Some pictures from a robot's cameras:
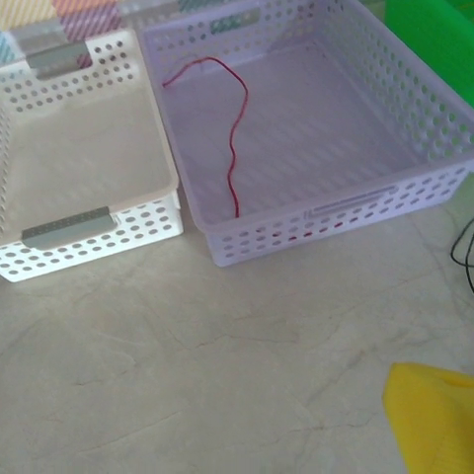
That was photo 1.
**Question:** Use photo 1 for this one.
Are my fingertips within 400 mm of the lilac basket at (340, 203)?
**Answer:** Yes

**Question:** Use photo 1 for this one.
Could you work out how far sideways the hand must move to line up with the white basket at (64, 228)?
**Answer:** 104 mm left

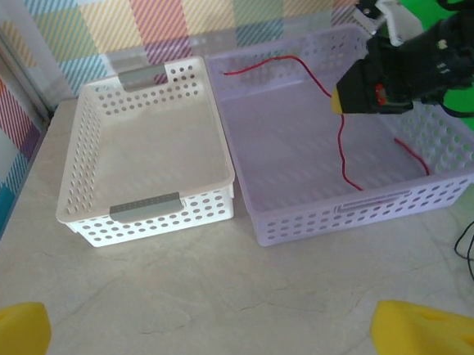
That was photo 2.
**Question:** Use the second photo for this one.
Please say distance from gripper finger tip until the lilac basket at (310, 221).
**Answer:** 280 mm

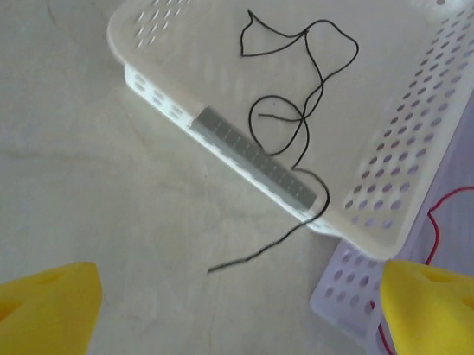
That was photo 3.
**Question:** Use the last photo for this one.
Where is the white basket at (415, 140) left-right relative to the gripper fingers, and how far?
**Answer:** 133 mm right

